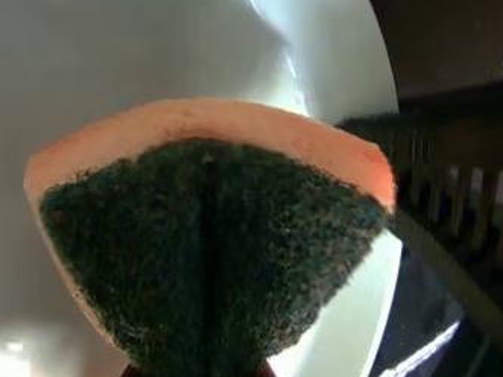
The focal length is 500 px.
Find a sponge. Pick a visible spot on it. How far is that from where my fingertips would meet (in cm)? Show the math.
Where the fingertips would meet: at (192, 346), depth ~ 9.5 cm
Sponge: at (211, 201), depth ~ 6.7 cm
Ahead = object depth - fingertip depth = 6.7 - 9.5 = -2.8 cm
Right of the fingertips ~ 0.3 cm
Down from the fingertips ~ -3.0 cm
Total distance = sqrt(ahead**2 + right**2 + down**2) = sqrt((-2.8)**2 + 0.3**2 + (-3.0)**2) = 4.1 cm
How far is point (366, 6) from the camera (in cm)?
9.9
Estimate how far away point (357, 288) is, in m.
0.120
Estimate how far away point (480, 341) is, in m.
0.207
